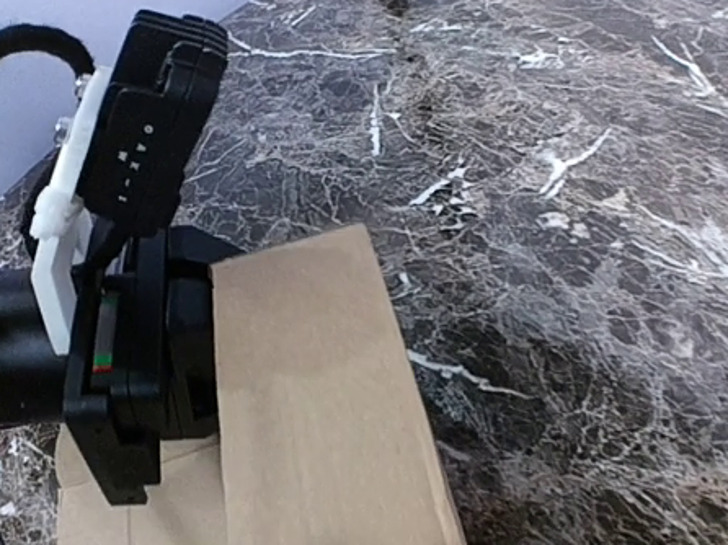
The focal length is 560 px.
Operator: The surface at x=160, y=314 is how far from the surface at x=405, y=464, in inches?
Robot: That's roughly 3.2 inches.
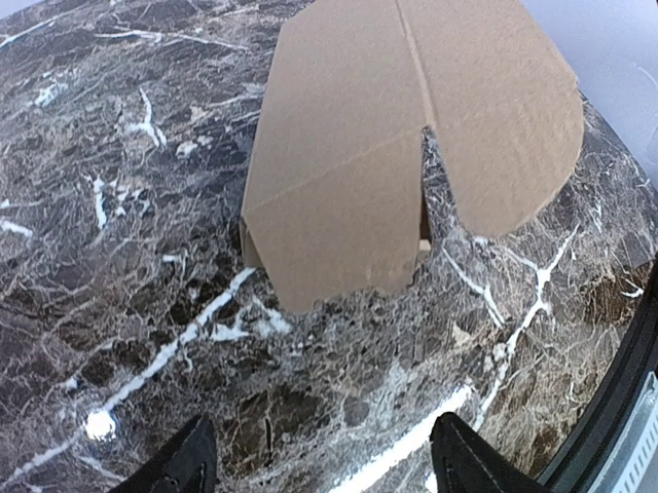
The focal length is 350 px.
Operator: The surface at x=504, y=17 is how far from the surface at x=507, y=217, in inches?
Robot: That's roughly 3.1 inches.
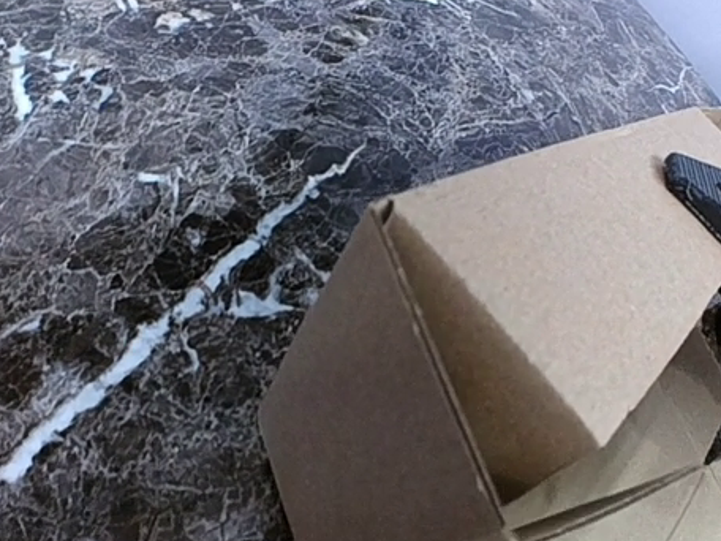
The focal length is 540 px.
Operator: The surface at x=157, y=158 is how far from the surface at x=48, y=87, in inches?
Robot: That's roughly 2.0 inches.
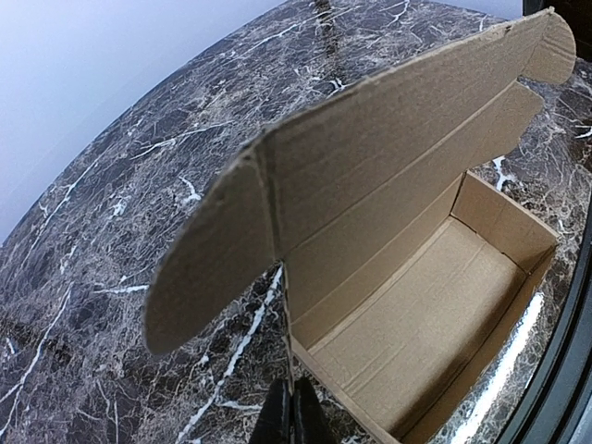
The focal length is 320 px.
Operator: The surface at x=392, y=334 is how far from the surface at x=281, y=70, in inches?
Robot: That's roughly 16.2 inches.
